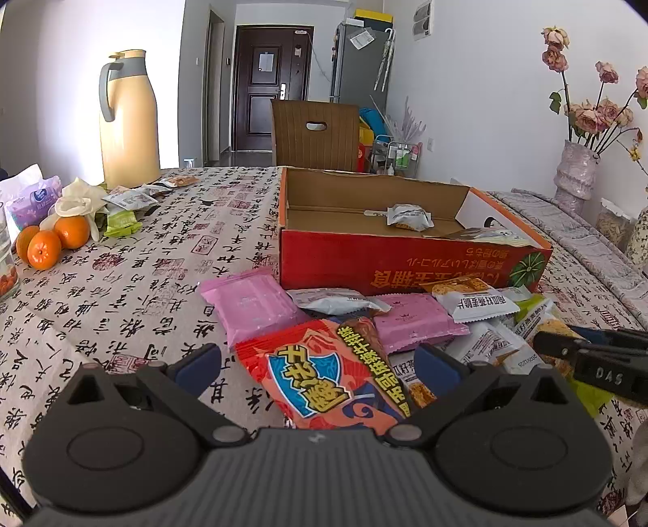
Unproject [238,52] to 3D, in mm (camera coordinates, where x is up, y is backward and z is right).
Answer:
(3342, -3629, -1220)

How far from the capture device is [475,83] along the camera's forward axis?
1.240 metres

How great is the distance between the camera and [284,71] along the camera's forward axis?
3889 millimetres

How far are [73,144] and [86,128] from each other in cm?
24.9

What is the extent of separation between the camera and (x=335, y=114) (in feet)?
3.875

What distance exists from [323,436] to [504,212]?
45.1 cm

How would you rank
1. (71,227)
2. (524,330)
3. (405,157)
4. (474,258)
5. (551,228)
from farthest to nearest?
(405,157)
(551,228)
(71,227)
(474,258)
(524,330)

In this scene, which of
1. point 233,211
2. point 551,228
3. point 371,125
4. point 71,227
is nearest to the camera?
point 71,227

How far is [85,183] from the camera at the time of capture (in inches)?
14.51

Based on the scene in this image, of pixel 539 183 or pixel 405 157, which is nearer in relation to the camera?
pixel 539 183

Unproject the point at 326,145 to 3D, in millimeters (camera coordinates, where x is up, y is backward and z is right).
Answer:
(532, -1208, 32)

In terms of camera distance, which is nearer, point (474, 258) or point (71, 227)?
point (474, 258)

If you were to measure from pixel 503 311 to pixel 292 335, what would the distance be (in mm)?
170

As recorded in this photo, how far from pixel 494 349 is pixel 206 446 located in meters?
0.211

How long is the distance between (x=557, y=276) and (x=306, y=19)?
4863mm

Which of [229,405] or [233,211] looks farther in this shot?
[233,211]

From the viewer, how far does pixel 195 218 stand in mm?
433

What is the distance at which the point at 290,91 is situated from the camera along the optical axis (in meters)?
4.075

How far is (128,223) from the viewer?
36.6 cm

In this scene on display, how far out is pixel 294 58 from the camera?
3.788m

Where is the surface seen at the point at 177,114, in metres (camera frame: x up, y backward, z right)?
(1.410, -2.257, -1.271)

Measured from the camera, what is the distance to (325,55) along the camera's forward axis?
3.749 meters

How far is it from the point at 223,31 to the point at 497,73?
362.9 cm
